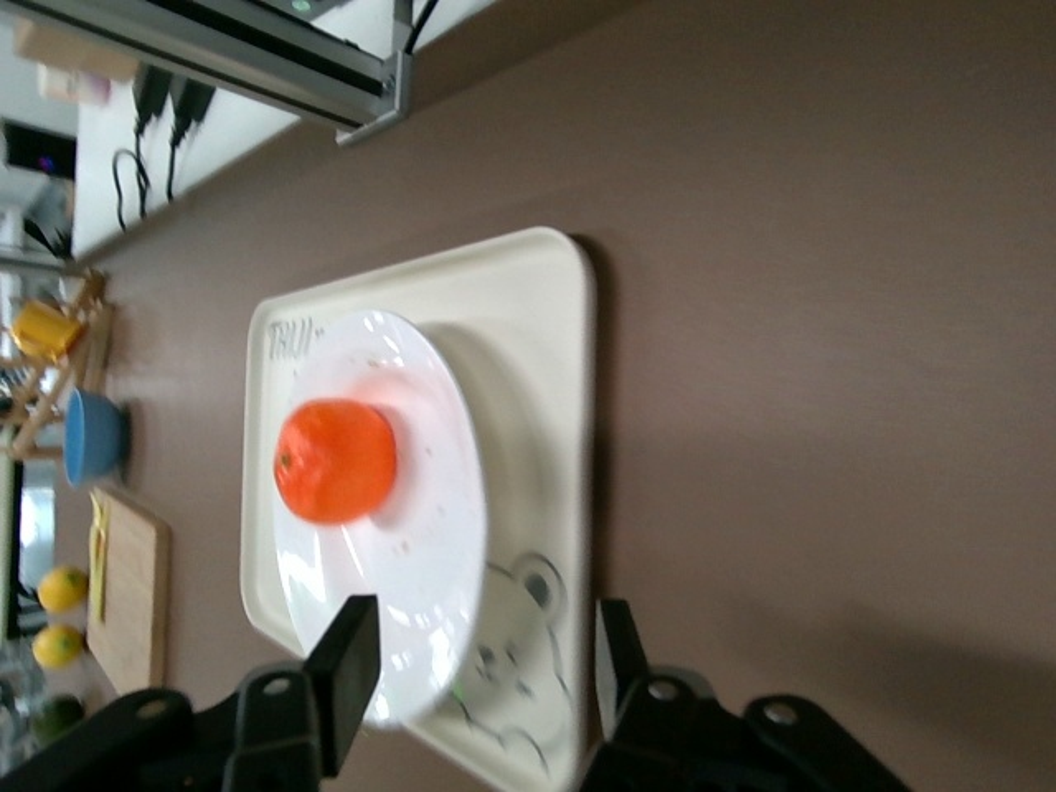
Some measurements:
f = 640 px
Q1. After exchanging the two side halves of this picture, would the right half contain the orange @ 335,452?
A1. Yes

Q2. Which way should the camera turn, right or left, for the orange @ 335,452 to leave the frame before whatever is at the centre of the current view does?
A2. Right

